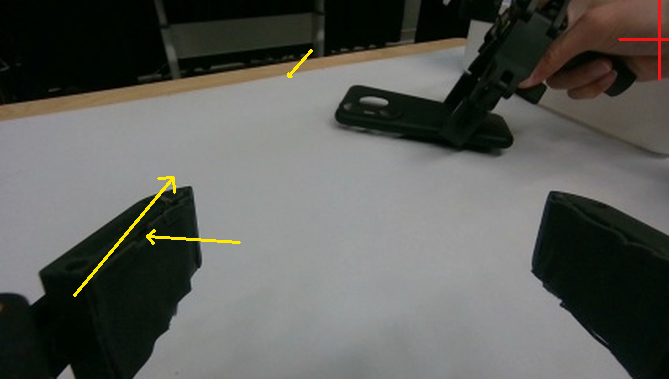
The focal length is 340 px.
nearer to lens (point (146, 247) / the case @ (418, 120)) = point (146, 247)
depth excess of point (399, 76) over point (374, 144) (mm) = 143
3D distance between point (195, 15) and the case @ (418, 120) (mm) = 1590
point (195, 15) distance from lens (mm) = 1547
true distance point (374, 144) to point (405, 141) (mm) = 32
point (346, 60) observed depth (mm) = 554
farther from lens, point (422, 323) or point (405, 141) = point (405, 141)
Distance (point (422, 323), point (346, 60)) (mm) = 469
